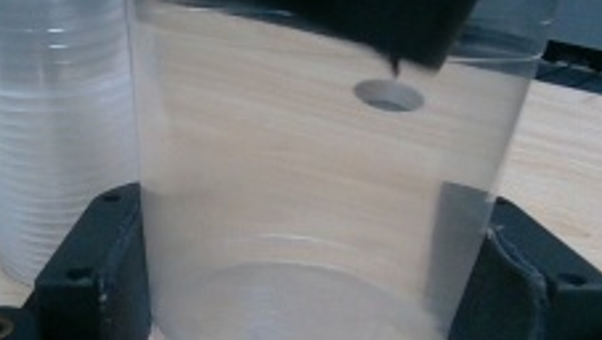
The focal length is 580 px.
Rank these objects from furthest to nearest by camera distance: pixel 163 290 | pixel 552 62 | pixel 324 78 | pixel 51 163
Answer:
pixel 552 62, pixel 51 163, pixel 163 290, pixel 324 78

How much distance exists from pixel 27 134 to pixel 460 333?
152 millimetres

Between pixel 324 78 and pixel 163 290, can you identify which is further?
pixel 163 290

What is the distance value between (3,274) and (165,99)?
197 millimetres

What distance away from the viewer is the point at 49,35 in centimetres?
17.2

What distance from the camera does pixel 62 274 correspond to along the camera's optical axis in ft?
0.233

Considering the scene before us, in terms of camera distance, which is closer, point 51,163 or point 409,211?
point 409,211

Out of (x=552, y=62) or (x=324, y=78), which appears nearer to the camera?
(x=324, y=78)

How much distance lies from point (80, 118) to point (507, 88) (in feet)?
0.502

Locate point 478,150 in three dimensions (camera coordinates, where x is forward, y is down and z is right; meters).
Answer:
(0.076, -0.002, 0.022)

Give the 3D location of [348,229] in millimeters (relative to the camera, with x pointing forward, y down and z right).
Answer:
(76, 8, 6)

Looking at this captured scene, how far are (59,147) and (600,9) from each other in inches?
65.52

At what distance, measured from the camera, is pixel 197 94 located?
7.1 centimetres

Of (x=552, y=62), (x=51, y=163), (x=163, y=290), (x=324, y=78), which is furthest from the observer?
(x=552, y=62)

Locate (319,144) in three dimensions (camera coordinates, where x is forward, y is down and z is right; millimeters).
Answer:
(71, -3, 2)

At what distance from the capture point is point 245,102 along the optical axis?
2.73 inches

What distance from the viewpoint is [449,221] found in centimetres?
8.0

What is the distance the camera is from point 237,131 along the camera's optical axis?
0.234ft

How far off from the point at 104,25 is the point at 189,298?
126mm

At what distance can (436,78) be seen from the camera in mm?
69

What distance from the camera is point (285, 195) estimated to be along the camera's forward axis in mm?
74

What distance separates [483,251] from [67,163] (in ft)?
0.500

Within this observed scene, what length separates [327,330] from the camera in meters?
0.083
